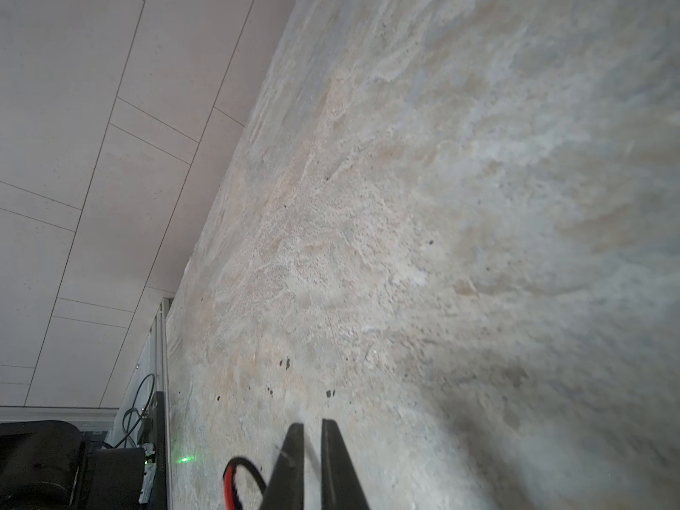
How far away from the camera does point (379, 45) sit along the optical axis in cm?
22.7

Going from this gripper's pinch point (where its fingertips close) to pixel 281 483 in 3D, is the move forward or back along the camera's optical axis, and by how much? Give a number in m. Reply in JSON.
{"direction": "back", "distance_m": 0.028}

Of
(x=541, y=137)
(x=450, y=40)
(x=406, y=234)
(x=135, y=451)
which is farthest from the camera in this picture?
(x=135, y=451)

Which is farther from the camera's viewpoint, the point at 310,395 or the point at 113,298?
the point at 113,298

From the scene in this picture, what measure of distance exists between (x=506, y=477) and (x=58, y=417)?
30.67 inches

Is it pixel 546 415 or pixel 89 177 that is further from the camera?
pixel 89 177

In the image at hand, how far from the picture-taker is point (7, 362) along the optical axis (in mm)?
441

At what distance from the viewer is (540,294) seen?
4.11 inches

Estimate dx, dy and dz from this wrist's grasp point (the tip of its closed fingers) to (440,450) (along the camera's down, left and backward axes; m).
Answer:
(0.013, -0.049, -0.019)

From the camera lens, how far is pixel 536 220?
0.372ft

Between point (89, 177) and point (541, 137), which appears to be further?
point (89, 177)

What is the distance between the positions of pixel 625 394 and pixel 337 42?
0.309 meters

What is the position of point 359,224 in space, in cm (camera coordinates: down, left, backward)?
(-1.7, -1.1, -18.2)

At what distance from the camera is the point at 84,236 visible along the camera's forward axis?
0.439m

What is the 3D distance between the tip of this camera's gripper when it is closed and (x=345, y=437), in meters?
0.060

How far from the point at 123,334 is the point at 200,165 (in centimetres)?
35.4

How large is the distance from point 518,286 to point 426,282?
0.036m

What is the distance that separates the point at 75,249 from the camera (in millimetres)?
438

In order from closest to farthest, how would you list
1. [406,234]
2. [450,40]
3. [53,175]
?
[406,234] < [450,40] < [53,175]

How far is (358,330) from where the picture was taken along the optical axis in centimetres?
15.7

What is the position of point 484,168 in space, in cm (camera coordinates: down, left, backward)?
(-3.4, -6.2, -13.4)

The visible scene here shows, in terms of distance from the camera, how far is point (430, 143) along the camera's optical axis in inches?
6.35

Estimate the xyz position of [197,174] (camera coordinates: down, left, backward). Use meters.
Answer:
(-0.131, 0.254, -0.491)

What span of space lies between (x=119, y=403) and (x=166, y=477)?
42.4 centimetres

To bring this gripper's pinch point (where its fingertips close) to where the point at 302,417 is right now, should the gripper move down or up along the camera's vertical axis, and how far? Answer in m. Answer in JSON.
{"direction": "down", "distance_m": 0.036}

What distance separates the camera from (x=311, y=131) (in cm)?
27.0

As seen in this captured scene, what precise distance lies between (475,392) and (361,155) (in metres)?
0.149
